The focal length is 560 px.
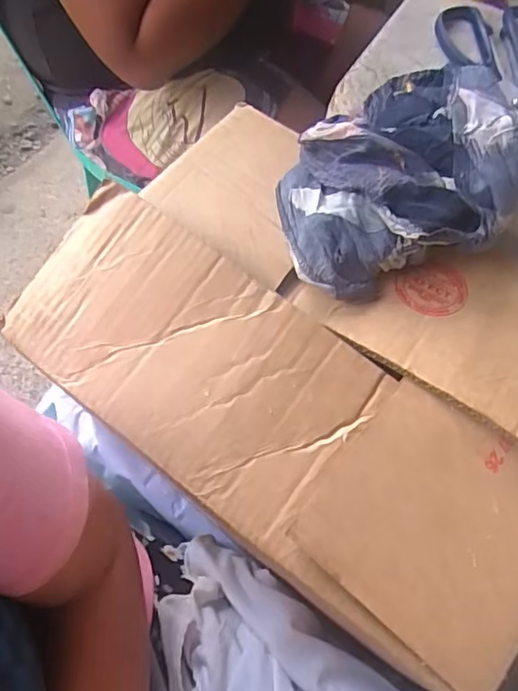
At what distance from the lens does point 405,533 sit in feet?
1.028

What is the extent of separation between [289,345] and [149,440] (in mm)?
105

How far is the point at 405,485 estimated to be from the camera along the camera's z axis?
323 mm

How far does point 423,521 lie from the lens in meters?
0.318

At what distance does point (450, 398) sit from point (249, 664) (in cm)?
21.0

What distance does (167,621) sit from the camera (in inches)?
14.59

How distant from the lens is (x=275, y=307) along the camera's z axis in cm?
35.9

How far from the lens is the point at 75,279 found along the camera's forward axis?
37.0cm

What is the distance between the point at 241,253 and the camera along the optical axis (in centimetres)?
38.8

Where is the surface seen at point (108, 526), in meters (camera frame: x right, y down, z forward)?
(-0.080, 0.097, 0.303)

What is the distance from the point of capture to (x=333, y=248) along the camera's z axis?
35.9 centimetres

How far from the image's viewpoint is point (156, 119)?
67.5 centimetres

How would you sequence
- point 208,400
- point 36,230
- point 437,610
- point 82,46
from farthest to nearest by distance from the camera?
point 36,230, point 82,46, point 208,400, point 437,610

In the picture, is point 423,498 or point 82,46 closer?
point 423,498

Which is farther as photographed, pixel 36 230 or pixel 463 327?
pixel 36 230

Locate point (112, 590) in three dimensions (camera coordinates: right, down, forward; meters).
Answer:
(-0.078, 0.130, 0.301)

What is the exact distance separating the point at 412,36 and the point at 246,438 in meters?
0.337

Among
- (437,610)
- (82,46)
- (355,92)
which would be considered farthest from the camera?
(82,46)

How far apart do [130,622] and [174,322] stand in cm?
17.1

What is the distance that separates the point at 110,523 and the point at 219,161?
274mm

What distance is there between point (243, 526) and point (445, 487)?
118 mm

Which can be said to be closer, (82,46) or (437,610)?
(437,610)

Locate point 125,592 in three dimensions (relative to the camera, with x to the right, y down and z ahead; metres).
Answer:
(-0.072, 0.132, 0.305)
